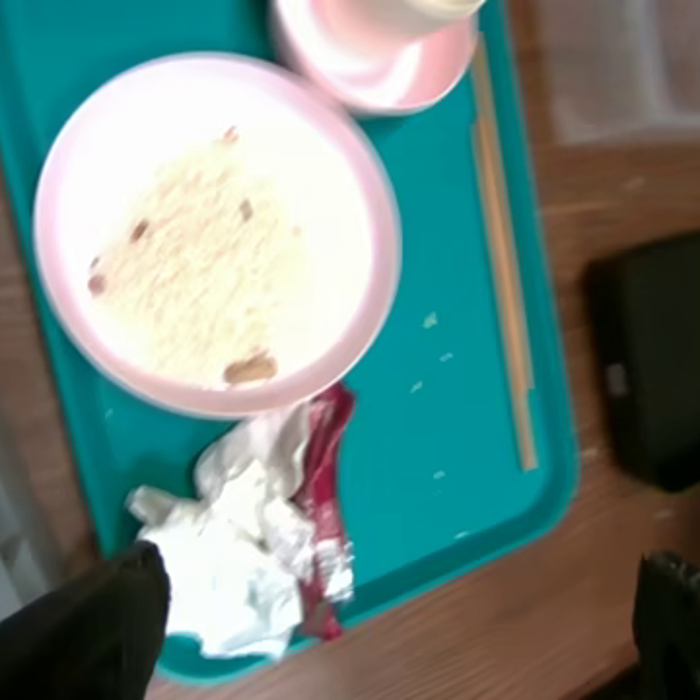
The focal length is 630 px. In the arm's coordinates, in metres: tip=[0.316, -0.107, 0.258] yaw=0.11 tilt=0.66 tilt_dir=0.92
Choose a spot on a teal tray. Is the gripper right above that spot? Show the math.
Teal tray: at (448, 504)
Spot straight below the gripper: (160, 416)
Gap right in the image ≈ 0.178 m
Gap up in the image ≈ -0.064 m
Image right, in the arm's axes = (cos(yaw), sin(yaw)) = (cos(0.11), sin(0.11)) = (0.994, 0.110)
Image up, in the arm's axes = (-sin(yaw), cos(yaw)) = (-0.110, 0.994)
Move = gap right · image right + gap up · image up = 0.178 · (0.994, 0.110) + (-0.064) · (-0.110, 0.994) = (0.184, -0.044) m
Goal = tip + move = (0.316, -0.107) + (0.184, -0.044) = (0.500, -0.151) m
Length of the move = √(0.184² + (-0.044)²) = 0.189 m
Lined up (within 0.02 m)? 0.189 ≥ 0.02, so no
